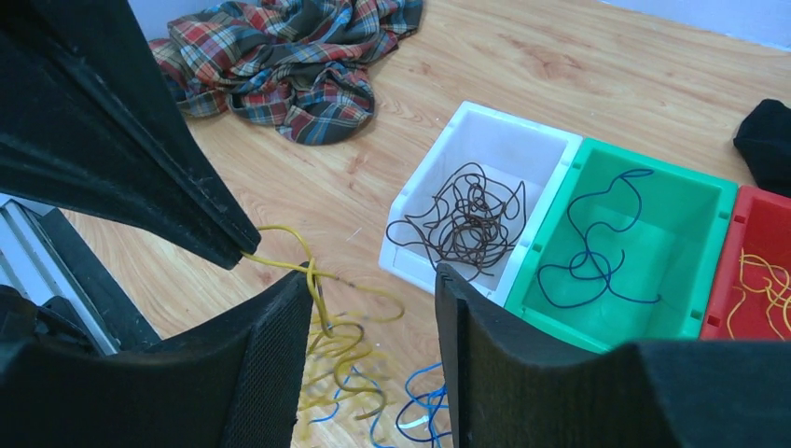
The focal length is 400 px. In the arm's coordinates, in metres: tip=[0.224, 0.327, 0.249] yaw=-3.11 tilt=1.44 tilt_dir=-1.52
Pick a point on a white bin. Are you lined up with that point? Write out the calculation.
White bin: pixel (439, 168)
Where the gripper would land if lowered vertically: (426, 390)
Error right in the picture ≈ 0.027 m
Error up in the picture ≈ 0.191 m
Picture right, in the arm's axes = (cos(yaw), sin(yaw)) = (cos(-3.11), sin(-3.11)) = (-1.000, -0.032)
Picture up, in the arm's axes = (-sin(yaw), cos(yaw)) = (0.032, -1.000)
Move = error right × picture right + error up × picture up = 0.027 × (-1.000, -0.032) + 0.191 × (0.032, -1.000) = (-0.021, -0.192) m
Target = tip + move = (0.224, 0.327) + (-0.021, -0.192) = (0.203, 0.135) m
Distance to move = √((-0.021)² + (-0.192)²) = 0.193 m
Lined up (within 0.02 m)? 0.193 ≥ 0.02, so no
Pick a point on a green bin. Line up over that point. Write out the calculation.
Green bin: pixel (709, 200)
Where the gripper would land if lowered vertically: (426, 390)
Error right in the picture ≈ 0.244 m
Error up in the picture ≈ 0.127 m
Picture right, in the arm's axes = (cos(yaw), sin(yaw)) = (cos(-3.11), sin(-3.11)) = (-1.000, -0.032)
Picture up, in the arm's axes = (-sin(yaw), cos(yaw)) = (0.032, -1.000)
Move = error right × picture right + error up × picture up = 0.244 × (-1.000, -0.032) + 0.127 × (0.032, -1.000) = (-0.240, -0.135) m
Target = tip + move = (0.224, 0.327) + (-0.240, -0.135) = (-0.016, 0.192) m
Distance to move = √((-0.240)² + (-0.135)²) = 0.275 m
Lined up before moving (within 0.02 m)? 0.275 ≥ 0.02, so no
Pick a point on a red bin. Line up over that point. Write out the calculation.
Red bin: pixel (761, 224)
Where the gripper would land if lowered vertically: (426, 390)
Error right in the picture ≈ 0.280 m
Error up in the picture ≈ 0.107 m
Picture right, in the arm's axes = (cos(yaw), sin(yaw)) = (cos(-3.11), sin(-3.11)) = (-1.000, -0.032)
Picture up, in the arm's axes = (-sin(yaw), cos(yaw)) = (0.032, -1.000)
Move = error right × picture right + error up × picture up = 0.280 × (-1.000, -0.032) + 0.107 × (0.032, -1.000) = (-0.277, -0.116) m
Target = tip + move = (0.224, 0.327) + (-0.277, -0.116) = (-0.053, 0.211) m
Distance to move = √((-0.277)² + (-0.116)²) = 0.300 m
Lined up before moving (within 0.02 m)? 0.300 ≥ 0.02, so no
